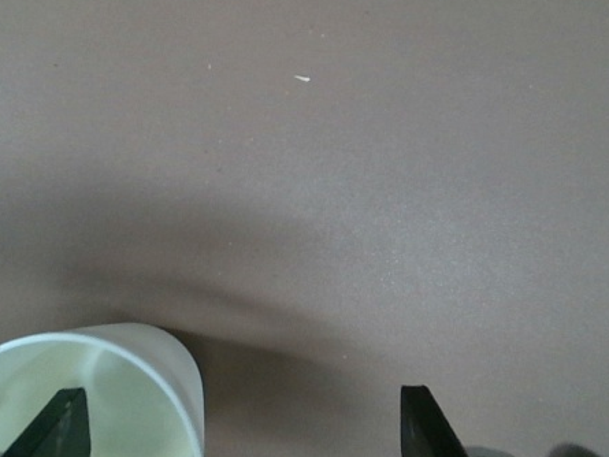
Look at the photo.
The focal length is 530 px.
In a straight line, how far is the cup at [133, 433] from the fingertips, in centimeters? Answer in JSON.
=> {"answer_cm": 7.5}
